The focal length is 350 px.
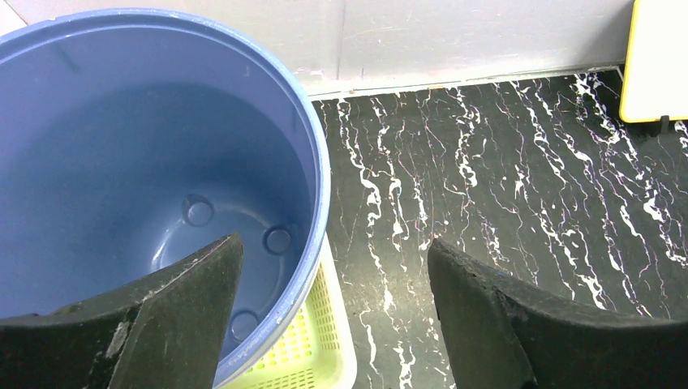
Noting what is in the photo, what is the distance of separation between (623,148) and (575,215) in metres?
0.178

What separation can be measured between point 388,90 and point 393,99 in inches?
0.81

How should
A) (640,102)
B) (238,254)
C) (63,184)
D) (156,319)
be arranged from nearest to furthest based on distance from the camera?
(156,319) → (238,254) → (63,184) → (640,102)

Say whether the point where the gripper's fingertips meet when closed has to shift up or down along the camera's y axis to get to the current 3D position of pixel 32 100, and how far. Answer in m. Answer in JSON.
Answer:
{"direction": "up", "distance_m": 0.086}

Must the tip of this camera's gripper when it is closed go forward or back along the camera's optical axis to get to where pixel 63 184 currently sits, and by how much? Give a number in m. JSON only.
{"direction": "forward", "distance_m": 0.127}

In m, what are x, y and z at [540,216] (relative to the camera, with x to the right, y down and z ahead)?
(0.333, 0.031, 0.570)

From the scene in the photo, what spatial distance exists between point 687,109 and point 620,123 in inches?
4.06

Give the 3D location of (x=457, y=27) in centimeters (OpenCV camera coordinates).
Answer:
(19.6, -27.7, 56.6)

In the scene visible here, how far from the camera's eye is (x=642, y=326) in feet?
0.144

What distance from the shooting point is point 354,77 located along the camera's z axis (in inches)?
24.72

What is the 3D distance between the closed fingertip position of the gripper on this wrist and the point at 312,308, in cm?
32.5

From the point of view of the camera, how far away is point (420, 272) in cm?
52.6

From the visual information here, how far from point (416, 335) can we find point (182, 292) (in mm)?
461

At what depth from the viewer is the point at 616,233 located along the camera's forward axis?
0.567 meters

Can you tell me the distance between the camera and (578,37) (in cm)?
63.4

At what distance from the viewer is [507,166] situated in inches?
23.64

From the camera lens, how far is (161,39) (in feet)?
0.767

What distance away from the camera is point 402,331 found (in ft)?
1.623

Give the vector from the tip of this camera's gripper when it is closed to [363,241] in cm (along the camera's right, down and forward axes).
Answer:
(4.2, 4.7, 39.0)

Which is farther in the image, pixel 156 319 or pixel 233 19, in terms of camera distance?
pixel 233 19

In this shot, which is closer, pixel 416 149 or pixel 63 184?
pixel 63 184

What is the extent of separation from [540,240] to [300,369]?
41.7cm

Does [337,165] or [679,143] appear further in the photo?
[679,143]

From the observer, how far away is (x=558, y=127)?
635 millimetres

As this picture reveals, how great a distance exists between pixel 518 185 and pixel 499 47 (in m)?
0.250

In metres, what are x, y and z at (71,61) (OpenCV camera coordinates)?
(-0.181, -0.093, 0.235)

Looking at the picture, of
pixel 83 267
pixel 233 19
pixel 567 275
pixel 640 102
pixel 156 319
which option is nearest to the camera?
pixel 156 319
